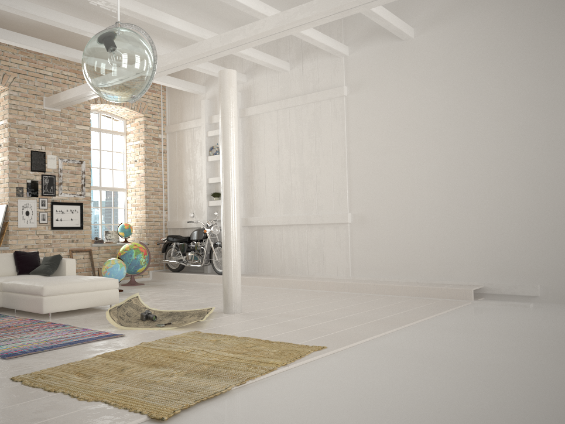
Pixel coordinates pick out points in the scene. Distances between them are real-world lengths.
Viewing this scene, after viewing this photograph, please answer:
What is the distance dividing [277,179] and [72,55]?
438cm

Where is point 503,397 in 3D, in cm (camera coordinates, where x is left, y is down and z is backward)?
(-133, 113, -340)

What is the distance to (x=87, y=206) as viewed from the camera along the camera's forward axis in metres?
10.2

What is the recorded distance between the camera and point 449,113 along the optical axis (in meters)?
8.45

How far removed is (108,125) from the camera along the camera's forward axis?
37.7ft

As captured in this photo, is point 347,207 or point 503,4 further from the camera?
point 347,207

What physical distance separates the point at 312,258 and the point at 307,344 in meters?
5.00

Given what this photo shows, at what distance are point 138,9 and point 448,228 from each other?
5.62 meters

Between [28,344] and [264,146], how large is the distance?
6.64 metres

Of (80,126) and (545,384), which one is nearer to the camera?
(545,384)

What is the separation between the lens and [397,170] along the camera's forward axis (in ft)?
29.2

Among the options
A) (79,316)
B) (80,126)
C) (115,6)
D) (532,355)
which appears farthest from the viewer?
(80,126)

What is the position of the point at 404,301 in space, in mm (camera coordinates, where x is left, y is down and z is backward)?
(-1691, 1264, -7652)

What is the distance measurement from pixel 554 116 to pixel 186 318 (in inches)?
223

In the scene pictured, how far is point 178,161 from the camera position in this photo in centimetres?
1184

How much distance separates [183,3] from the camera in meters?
8.39

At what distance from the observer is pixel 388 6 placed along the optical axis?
9.04 m

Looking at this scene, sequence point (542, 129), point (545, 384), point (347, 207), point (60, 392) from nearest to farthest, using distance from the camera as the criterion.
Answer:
point (60, 392), point (545, 384), point (542, 129), point (347, 207)

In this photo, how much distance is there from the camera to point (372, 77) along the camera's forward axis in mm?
9176

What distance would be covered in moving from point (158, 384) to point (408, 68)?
7035 millimetres

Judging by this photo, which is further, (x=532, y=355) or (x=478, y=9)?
(x=478, y=9)

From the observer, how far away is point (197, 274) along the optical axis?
10.7 metres

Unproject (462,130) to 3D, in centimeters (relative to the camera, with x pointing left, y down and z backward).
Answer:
(-269, -123, -834)
